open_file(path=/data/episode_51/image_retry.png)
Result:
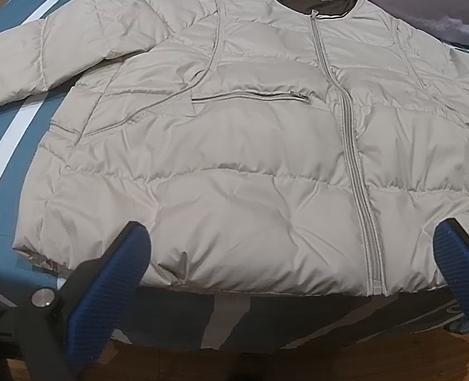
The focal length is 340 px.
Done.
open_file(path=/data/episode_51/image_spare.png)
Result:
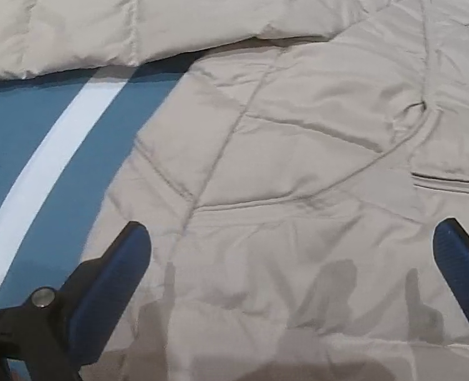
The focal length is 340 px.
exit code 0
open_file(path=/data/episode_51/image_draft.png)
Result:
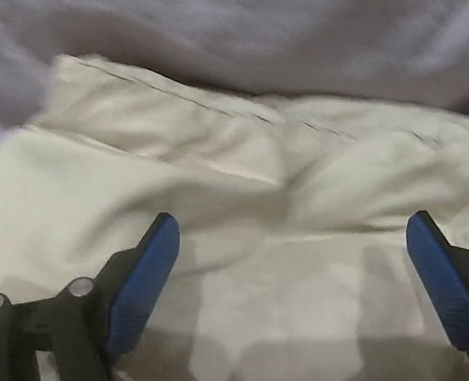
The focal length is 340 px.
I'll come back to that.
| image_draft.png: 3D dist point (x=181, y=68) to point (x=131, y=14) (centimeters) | 3.6 |
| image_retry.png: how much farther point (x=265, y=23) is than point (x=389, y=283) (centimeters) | 20.9 |
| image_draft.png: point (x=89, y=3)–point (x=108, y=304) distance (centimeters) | 13.1 |
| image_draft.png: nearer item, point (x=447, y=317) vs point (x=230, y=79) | point (x=447, y=317) |
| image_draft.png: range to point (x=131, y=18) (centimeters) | 13.7 |
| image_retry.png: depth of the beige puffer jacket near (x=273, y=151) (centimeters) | 28.0 |
